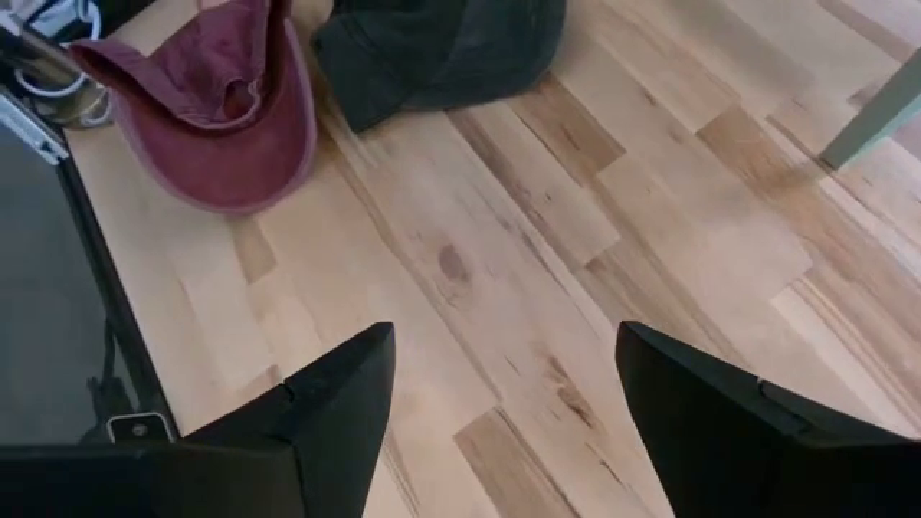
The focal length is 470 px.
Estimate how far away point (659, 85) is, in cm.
35.1
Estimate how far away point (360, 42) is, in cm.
36.3
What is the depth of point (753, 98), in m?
0.334
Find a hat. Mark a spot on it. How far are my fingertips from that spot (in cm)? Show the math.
Where the fingertips would meet: pixel (514, 338), depth ≈ 10.9 cm
Hat: pixel (212, 101), depth ≈ 42.4 cm
Forward = object depth - fingertip depth = 42.4 - 10.9 = 31.5 cm
Right of the fingertips ≈ -24.7 cm
Down from the fingertips ≈ -16.4 cm
Total distance = √(forward² + right² + down²) = √(31.5² + (-24.7)² + (-16.4)²) = 43.3 cm
